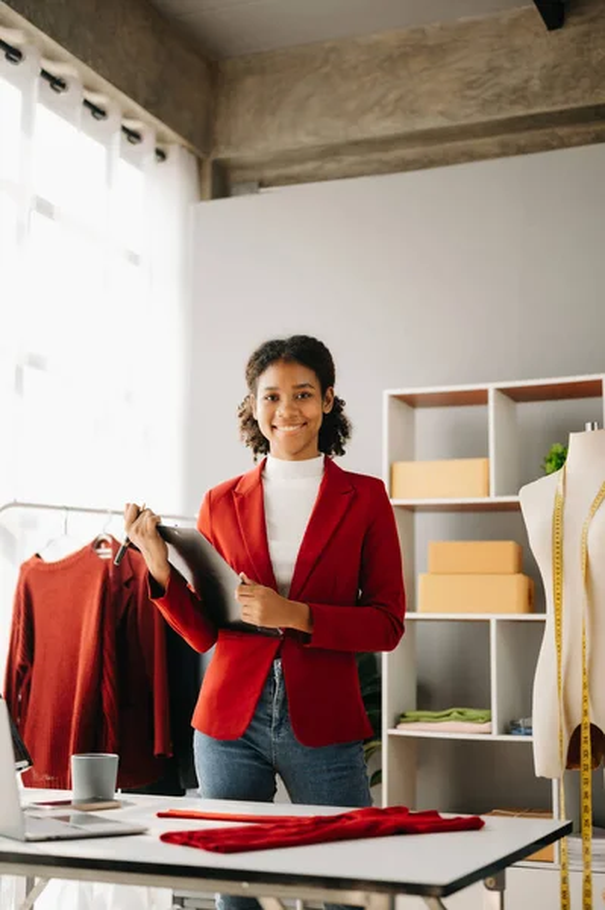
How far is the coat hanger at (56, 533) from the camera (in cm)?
397.7
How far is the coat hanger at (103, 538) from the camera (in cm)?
374.2
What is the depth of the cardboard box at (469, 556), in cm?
394.7
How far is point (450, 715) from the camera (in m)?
3.968
